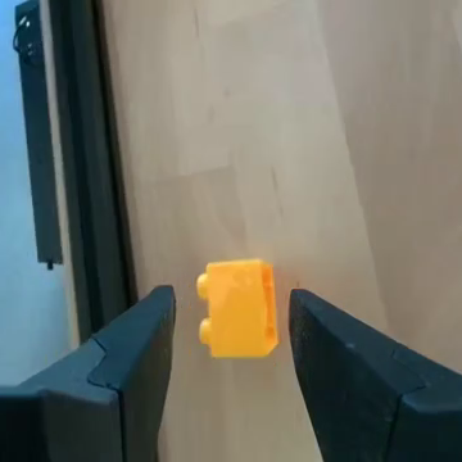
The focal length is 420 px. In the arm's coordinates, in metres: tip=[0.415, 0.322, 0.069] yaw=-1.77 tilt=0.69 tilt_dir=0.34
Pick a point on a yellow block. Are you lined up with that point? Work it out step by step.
Yellow block: pixel (239, 308)
Where the gripper would land if it went straight down: (261, 312)
Gap right in the image ≈ -0.007 m
Gap up in the image ≈ 0.002 m
Image right, in the arm's axes = (cos(yaw), sin(yaw)) = (cos(-1.77), sin(-1.77)) = (-0.198, -0.980)
Image up, in the arm's axes = (-sin(yaw), cos(yaw)) = (0.980, -0.198)
Move = gap right * image right + gap up * image up = -0.007 * (-0.198, -0.980) + 0.002 * (0.980, -0.198) = (0.003, 0.006) m
New position = tip + move = (0.415, 0.322) + (0.003, 0.006) = (0.418, 0.328) m
Distance to move = sqrt(0.003^2 + 0.006^2) = 0.007 m
Lined up (within 0.02 m)? 0.007 < 0.02, so yes
